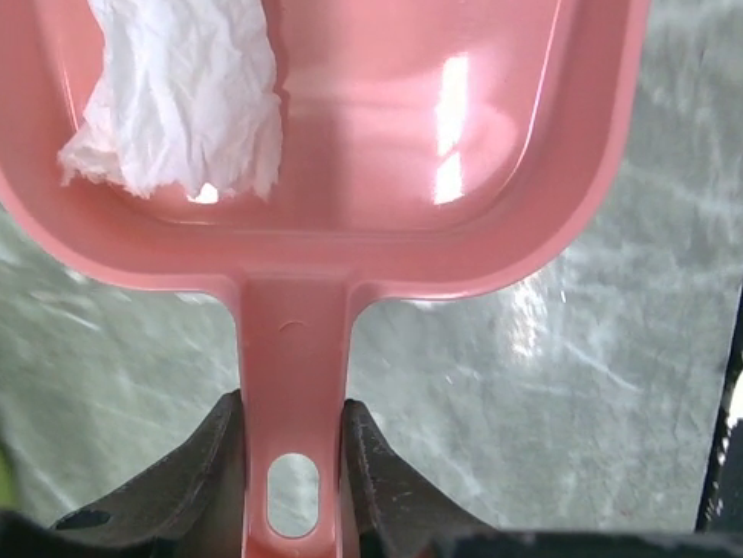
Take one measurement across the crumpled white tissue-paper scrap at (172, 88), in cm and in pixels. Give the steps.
Physical span: about 4.1 cm
Edges: (95, 88), (272, 88)
Apparent span = 272 - 95 = 177 px
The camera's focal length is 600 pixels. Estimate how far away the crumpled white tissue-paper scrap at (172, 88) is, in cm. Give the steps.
Depth = focal length * physical span / apparent span = 600 * 4.1 / 177 = 13.9 cm
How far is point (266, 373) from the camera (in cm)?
13.5
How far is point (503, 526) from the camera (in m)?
0.258
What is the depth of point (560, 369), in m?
0.234
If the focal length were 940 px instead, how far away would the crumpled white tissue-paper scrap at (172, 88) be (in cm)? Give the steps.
Depth = focal length * physical span / apparent span = 940 * 4.1 / 177 = 21.8 cm
